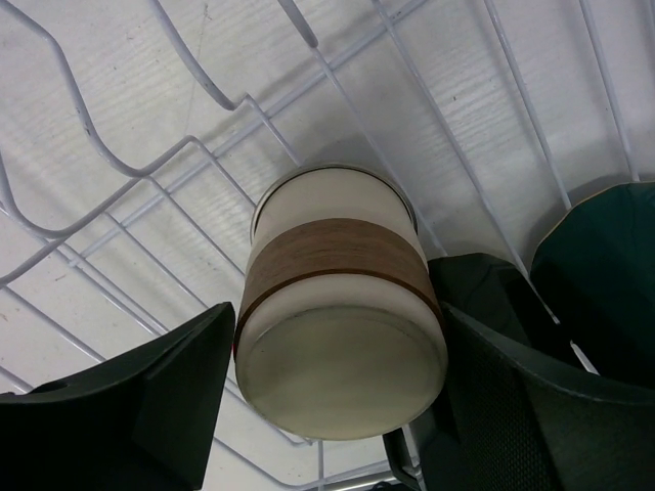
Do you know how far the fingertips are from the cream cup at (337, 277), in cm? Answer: 4.2
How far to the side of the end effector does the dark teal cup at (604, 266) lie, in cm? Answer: 10.9 right
